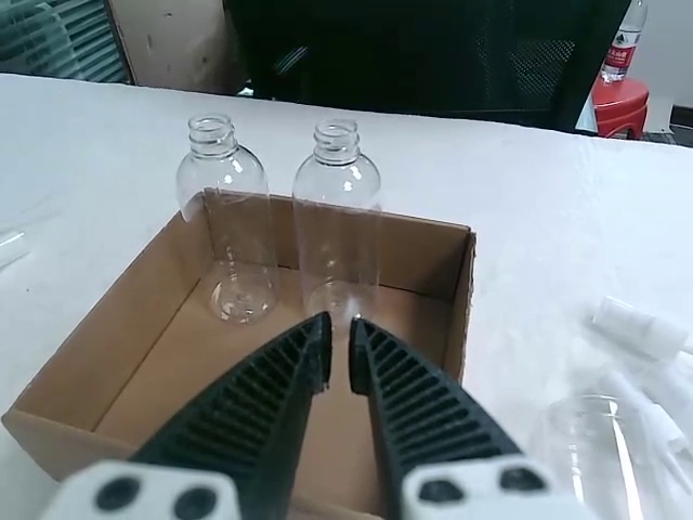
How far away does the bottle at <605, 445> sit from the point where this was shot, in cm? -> 23 cm
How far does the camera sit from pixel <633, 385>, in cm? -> 27 cm
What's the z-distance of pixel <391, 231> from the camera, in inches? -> 11 in
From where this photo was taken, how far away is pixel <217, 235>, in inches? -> 10 in
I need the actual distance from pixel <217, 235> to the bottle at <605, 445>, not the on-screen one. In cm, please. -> 21 cm
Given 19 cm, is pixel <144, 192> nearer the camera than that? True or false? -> false
